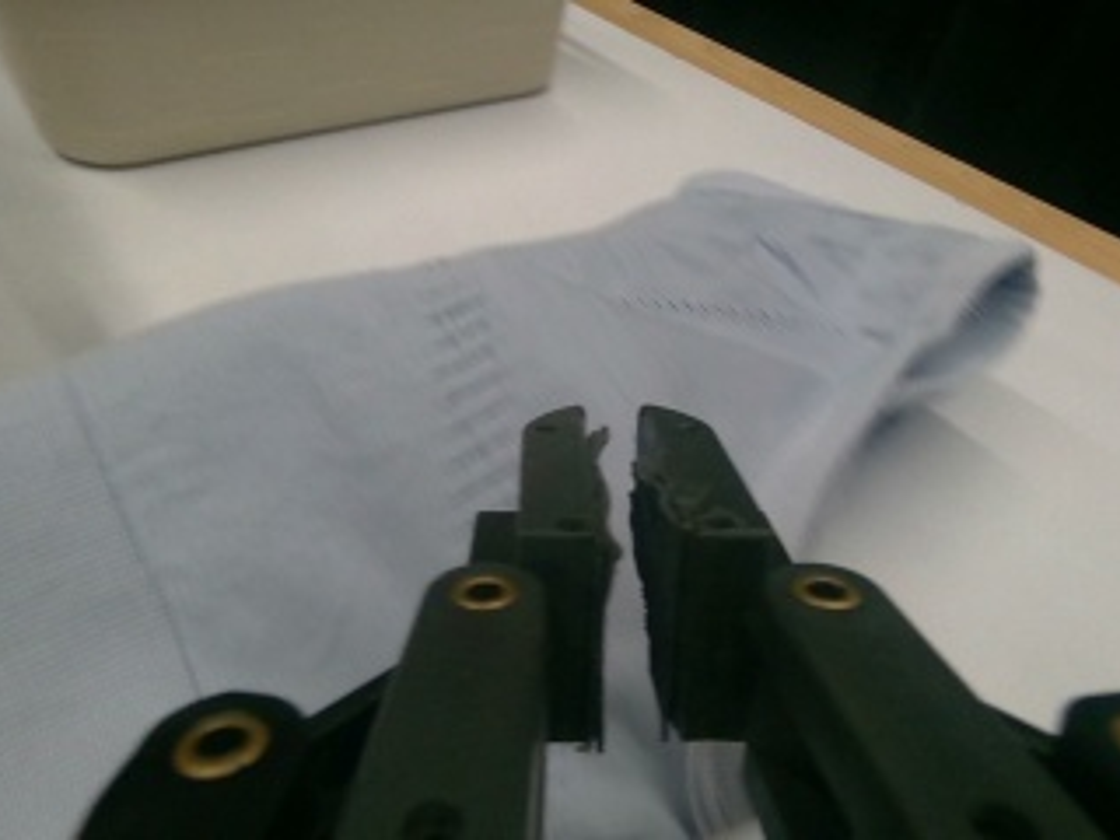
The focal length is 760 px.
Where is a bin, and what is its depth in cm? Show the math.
Position in the image: (271, 68)
Opposite edges: (15, 84), (547, 84)
Size in pixels = 547 − 15 = 532 px
Real size ≈ 23.8 cm
Depth = focal length × real size ÷ size in pixels = 760 × 23.8 ÷ 532 = 34.0 cm
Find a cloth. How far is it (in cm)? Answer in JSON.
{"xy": [334, 456], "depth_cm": 19.5}
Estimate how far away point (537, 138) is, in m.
0.369
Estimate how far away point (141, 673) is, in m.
0.157
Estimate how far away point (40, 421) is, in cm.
19.4
